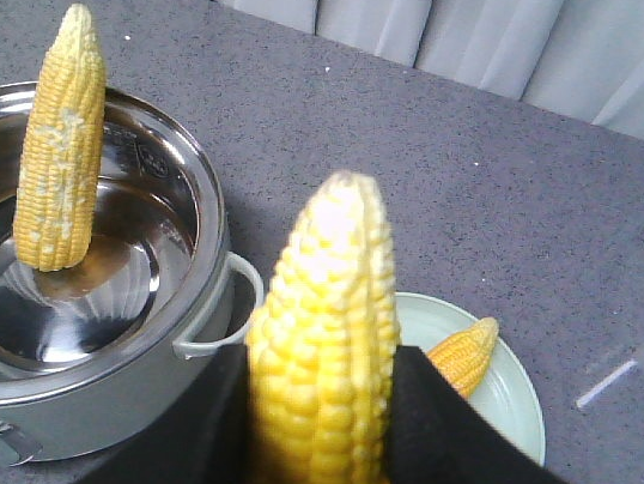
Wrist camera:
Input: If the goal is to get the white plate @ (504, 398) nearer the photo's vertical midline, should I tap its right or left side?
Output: Right
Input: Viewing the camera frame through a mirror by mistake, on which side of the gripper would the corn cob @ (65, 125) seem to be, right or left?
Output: Right
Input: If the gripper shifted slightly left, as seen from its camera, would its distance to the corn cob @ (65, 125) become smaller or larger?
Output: Smaller
